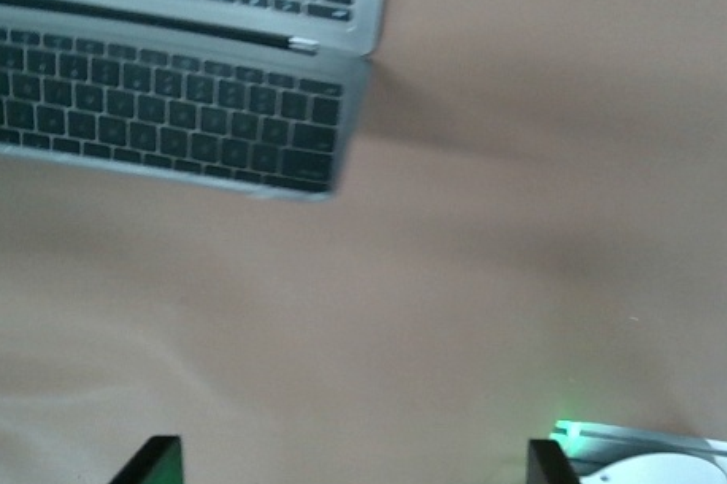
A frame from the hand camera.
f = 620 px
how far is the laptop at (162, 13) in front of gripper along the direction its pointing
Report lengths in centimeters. The laptop at (162, 13): 21.1 centimeters.
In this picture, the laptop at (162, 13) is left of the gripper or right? Confirmed: left.
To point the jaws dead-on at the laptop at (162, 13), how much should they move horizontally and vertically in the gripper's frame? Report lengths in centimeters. Shift 12.5 centimeters to the left and 16.2 centimeters up.
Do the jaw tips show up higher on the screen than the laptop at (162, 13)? No.
